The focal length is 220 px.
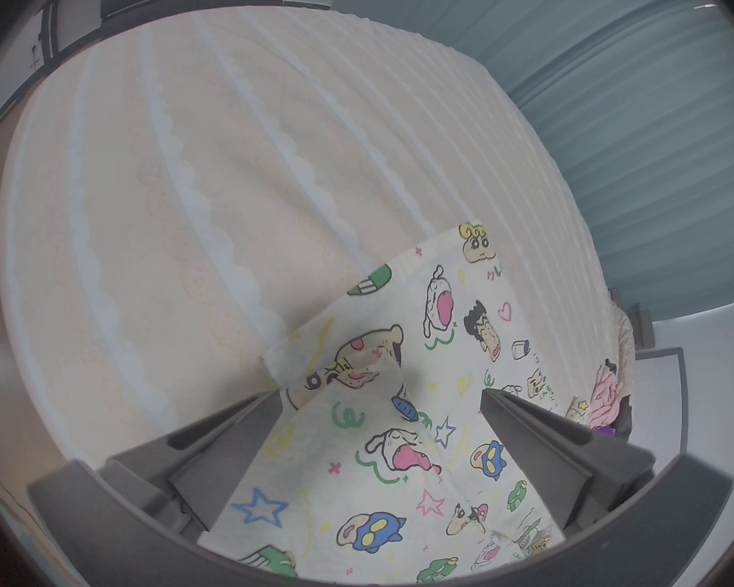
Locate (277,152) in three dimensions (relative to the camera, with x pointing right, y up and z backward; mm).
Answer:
(-67, 103, -138)

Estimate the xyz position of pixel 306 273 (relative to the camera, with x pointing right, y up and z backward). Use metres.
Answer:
(-0.037, 0.012, -0.133)

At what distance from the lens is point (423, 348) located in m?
0.149

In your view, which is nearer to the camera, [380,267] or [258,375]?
[258,375]

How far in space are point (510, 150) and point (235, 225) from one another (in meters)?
0.555

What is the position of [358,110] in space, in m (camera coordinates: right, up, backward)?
(-0.011, 0.190, -0.186)

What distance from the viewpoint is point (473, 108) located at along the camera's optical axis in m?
0.348

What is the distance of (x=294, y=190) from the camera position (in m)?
0.139

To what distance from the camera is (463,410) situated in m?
0.158

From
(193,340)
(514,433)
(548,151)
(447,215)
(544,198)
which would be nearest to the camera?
(514,433)

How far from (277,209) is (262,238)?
2.2 centimetres

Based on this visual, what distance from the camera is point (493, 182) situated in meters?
0.283

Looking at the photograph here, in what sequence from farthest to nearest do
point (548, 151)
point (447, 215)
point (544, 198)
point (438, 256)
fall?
point (548, 151), point (544, 198), point (447, 215), point (438, 256)

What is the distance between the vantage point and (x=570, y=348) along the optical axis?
0.320 metres

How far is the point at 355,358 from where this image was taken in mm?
129

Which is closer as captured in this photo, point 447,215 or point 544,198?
point 447,215

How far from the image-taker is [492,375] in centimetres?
18.6

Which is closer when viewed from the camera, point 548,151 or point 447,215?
point 447,215

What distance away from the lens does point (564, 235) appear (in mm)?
438

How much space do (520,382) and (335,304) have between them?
23.1 centimetres

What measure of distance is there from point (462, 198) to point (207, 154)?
24.8 cm

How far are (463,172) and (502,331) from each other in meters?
0.203

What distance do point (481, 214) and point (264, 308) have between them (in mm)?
252
